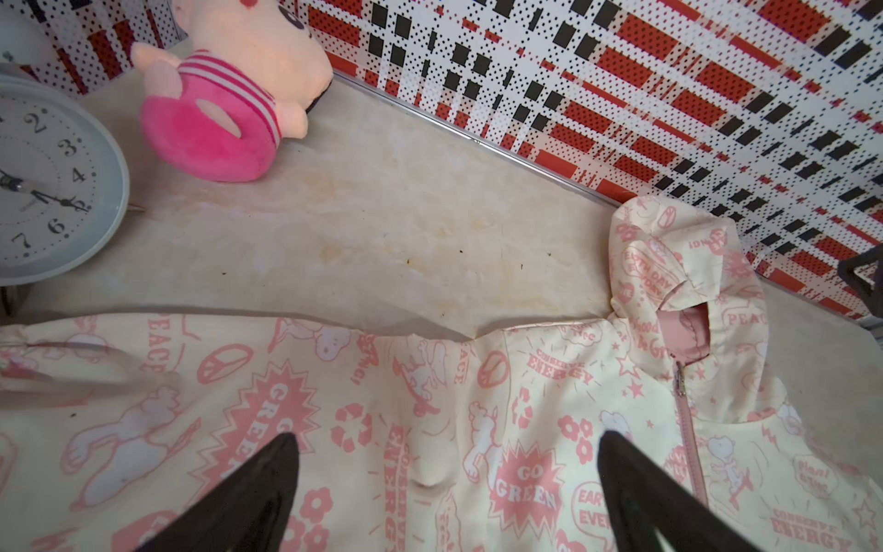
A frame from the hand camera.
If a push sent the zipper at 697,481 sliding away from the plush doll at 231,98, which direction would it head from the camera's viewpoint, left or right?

right

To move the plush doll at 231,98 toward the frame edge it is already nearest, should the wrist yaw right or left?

right

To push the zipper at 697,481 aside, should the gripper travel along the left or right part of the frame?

right

